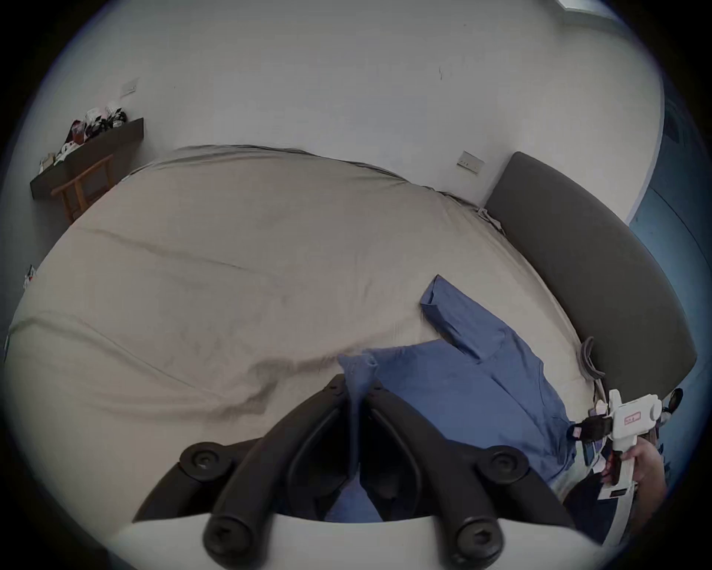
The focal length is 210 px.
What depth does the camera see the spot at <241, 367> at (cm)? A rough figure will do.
23 cm
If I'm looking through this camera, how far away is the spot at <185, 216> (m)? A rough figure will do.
0.39 m
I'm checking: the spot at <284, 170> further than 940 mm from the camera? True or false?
false
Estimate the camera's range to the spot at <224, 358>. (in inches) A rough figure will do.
9 in
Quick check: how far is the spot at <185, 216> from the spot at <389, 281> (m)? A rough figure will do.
0.51 m
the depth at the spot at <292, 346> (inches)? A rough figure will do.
11 in
